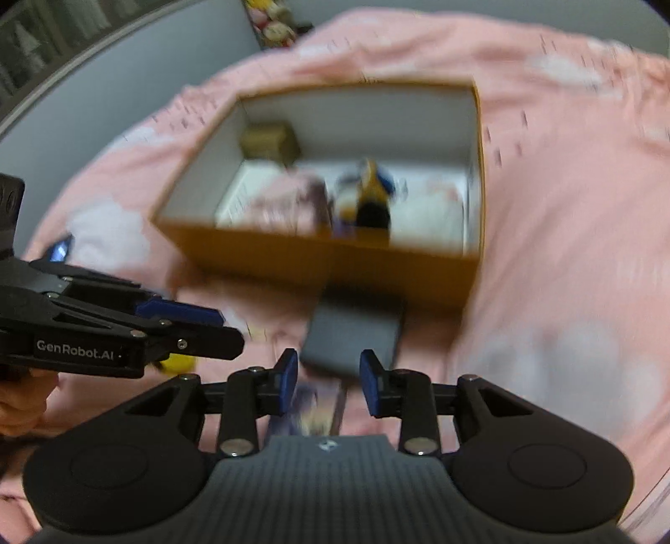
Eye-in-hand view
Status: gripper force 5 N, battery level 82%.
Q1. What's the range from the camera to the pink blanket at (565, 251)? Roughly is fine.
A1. 0.16 m.

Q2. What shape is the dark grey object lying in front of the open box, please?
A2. It is rectangular with slightly rounded corners.

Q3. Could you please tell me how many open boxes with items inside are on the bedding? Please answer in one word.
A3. One

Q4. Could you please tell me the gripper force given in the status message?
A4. The gripper force is 5 N.

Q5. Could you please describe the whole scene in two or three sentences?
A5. A black gripper reaches in from the bottom of the view over rumpled pink bedding with pale cloud-like patterns, and a second black gripper held by a hand comes in from the left. An open box with brown sides and a pale interior holds several assorted items, and a dark, flat rectangular object lies in front of it. Grey surfaces are visible in the background.

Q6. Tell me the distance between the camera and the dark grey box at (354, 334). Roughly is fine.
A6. Around 0.24 m.

